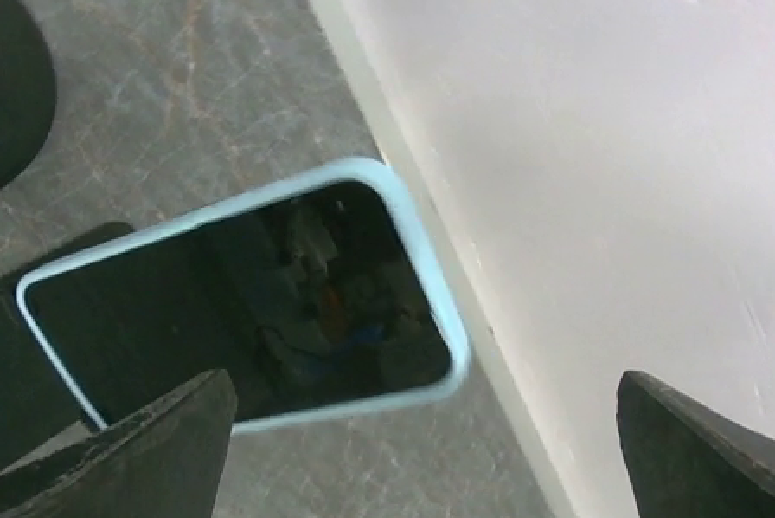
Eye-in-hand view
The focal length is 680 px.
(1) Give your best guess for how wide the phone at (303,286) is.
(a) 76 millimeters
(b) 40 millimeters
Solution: (a)
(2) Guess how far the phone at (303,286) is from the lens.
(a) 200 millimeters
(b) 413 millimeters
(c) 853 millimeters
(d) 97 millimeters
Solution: (a)
